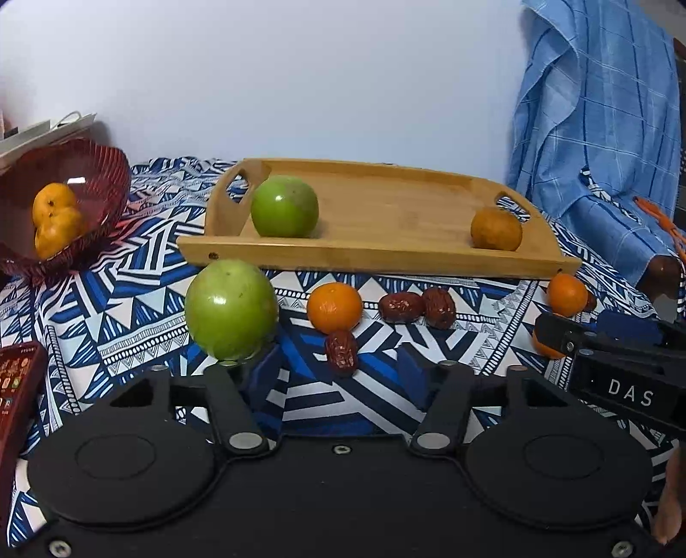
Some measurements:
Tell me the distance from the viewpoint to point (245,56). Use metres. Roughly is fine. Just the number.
0.49

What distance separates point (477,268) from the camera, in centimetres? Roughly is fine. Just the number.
26

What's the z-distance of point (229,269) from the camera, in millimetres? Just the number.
165

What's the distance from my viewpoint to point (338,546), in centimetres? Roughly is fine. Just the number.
3

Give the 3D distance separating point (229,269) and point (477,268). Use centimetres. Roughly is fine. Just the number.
20

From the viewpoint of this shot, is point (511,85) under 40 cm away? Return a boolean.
False

